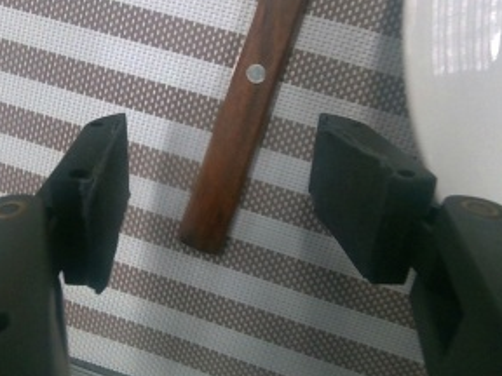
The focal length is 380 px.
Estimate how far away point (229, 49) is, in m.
0.125
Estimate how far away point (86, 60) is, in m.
0.132
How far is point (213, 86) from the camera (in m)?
0.127
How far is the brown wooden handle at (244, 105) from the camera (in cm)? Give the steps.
Physical span ≈ 1.4 cm
Endpoints: (225, 99), (268, 114)
Apparent span = √((268 - 225)² + (114 - 99)²) = 46 px
Distance = focal length × physical span / apparent span = 380 × 1.4 / 46 = 11.6 cm
